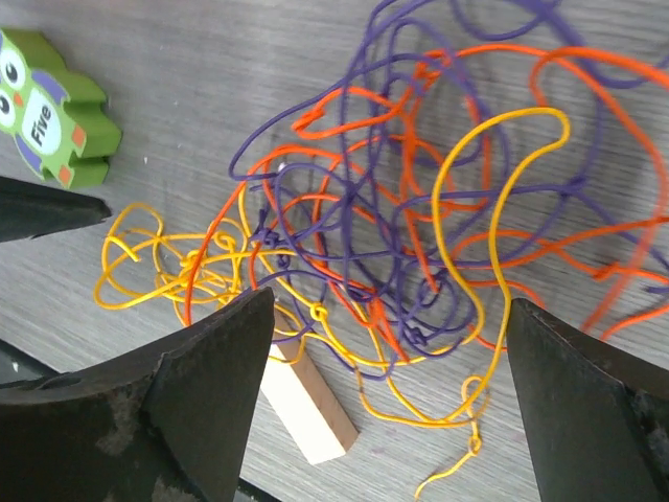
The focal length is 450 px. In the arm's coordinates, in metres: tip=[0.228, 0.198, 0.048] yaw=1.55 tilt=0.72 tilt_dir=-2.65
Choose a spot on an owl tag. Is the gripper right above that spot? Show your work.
Owl tag: pixel (41, 101)
Where the gripper would land: (421, 275)
Gap right in the picture ~ -0.183 m
Gap up in the picture ~ 0.067 m
Picture right, in the arm's axes = (cos(yaw), sin(yaw)) = (cos(1.55), sin(1.55)) = (0.021, 1.000)
Picture up, in the arm's axes = (-sin(yaw), cos(yaw)) = (-1.000, 0.021)
Move = gap right * picture right + gap up * picture up = -0.183 * (0.021, 1.000) + 0.067 * (-1.000, 0.021) = (-0.071, -0.182) m
New position = tip + move = (0.228, 0.198) + (-0.071, -0.182) = (0.157, 0.016) m
Length of the move = sqrt((-0.071)**2 + (-0.182)**2) = 0.195 m
Lined up (within 0.02 m)? 0.195 >= 0.02, so no
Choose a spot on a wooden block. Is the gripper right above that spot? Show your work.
Wooden block: pixel (297, 391)
Where the gripper would land: (421, 275)
Gap right in the picture ~ -0.056 m
Gap up in the picture ~ -0.061 m
Picture right, in the arm's axes = (cos(yaw), sin(yaw)) = (cos(1.55), sin(1.55)) = (0.021, 1.000)
Picture up, in the arm's axes = (-sin(yaw), cos(yaw)) = (-1.000, 0.021)
Move = gap right * picture right + gap up * picture up = -0.056 * (0.021, 1.000) + (-0.061) * (-1.000, 0.021) = (0.060, -0.057) m
New position = tip + move = (0.228, 0.198) + (0.060, -0.057) = (0.288, 0.141) m
Length of the move = sqrt(0.060**2 + (-0.057)**2) = 0.083 m
Lined up (within 0.02 m)? 0.083 >= 0.02, so no
